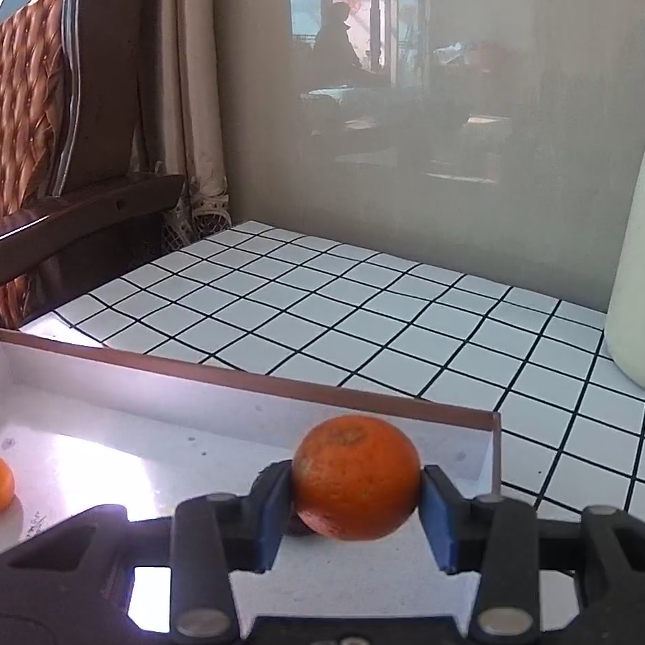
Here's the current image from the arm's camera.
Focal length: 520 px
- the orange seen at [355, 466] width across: 0.034 m.
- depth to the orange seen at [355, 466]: 0.129 m.
